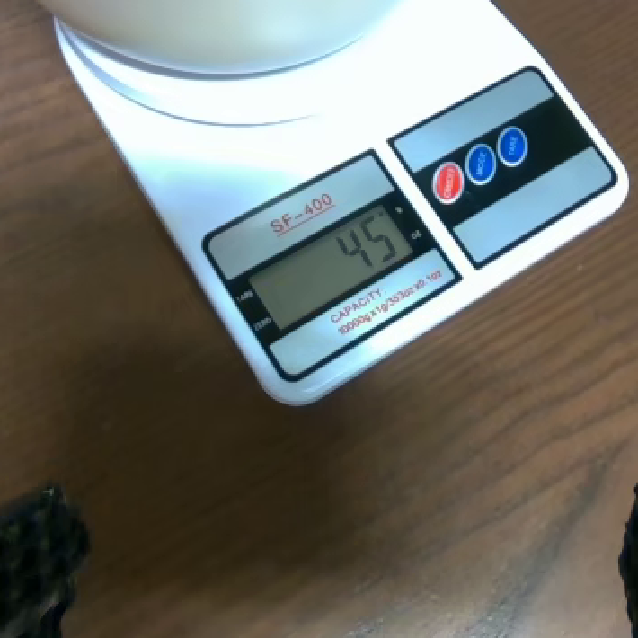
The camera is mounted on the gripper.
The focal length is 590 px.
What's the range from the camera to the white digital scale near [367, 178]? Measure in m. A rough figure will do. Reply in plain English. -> The white digital scale near [367, 178] has a depth from the camera of 0.20 m.
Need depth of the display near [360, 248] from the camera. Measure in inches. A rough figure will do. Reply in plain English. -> From the viewpoint of this photo, the display near [360, 248] is 8 in away.
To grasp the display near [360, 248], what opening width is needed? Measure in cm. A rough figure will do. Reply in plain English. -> The real width of the display near [360, 248] is roughly 2 cm.
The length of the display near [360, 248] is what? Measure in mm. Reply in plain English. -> The length of the display near [360, 248] is about 51 mm.
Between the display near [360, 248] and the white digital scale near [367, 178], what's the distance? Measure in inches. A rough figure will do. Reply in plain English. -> The white digital scale near [367, 178] lies at a distance from the display near [360, 248] of about 1 in.
